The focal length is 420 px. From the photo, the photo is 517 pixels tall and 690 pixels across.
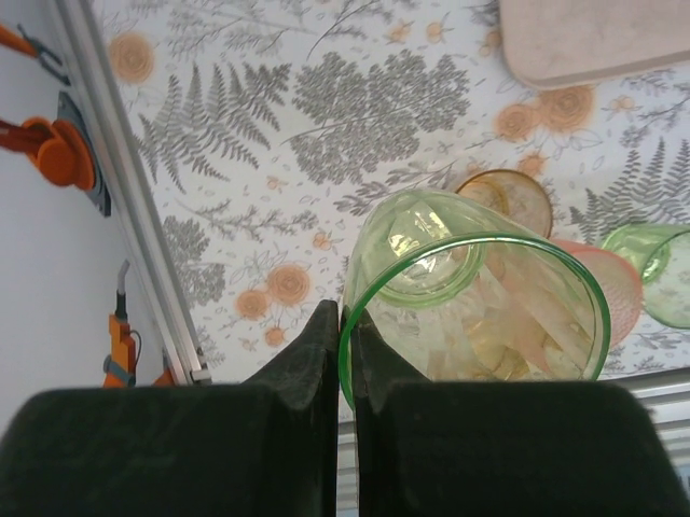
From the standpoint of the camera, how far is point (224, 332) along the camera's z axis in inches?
16.35

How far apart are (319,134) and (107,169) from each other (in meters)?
0.220

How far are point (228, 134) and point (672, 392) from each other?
474mm

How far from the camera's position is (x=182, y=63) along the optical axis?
14.07 inches

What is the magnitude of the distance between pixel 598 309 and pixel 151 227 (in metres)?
0.384

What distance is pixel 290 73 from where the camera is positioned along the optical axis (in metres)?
0.353

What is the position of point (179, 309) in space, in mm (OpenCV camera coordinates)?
(-165, 51, 430)

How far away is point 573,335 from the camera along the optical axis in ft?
0.488

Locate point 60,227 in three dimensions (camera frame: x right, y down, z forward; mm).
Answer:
(-244, -28, 365)

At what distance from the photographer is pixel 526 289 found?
16.8cm

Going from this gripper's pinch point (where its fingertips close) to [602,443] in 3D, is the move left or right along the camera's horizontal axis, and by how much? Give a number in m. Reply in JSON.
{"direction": "right", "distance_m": 0.018}

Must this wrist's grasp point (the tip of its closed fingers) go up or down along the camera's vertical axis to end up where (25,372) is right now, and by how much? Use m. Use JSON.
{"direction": "down", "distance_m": 0.063}

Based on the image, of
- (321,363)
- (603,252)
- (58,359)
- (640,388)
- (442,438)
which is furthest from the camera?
(640,388)

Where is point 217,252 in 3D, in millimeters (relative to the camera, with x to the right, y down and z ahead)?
(-116, -6, 396)

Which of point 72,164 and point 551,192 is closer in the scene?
point 551,192

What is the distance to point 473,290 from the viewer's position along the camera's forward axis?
0.191 metres

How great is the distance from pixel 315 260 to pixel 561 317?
0.259 m

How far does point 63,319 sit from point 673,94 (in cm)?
52.7

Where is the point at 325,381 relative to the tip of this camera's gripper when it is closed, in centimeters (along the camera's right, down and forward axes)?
(-0.4, 0.5, -6.7)

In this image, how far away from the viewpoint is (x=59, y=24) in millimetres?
385

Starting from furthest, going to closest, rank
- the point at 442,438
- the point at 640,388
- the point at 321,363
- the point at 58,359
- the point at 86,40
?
the point at 640,388, the point at 86,40, the point at 58,359, the point at 321,363, the point at 442,438

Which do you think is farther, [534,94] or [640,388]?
[640,388]

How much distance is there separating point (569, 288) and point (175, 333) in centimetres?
39.5

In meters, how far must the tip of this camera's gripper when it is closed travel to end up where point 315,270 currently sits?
0.245

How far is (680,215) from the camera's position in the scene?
0.355 m

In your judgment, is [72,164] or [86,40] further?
[72,164]

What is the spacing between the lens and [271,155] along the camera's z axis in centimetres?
37.0
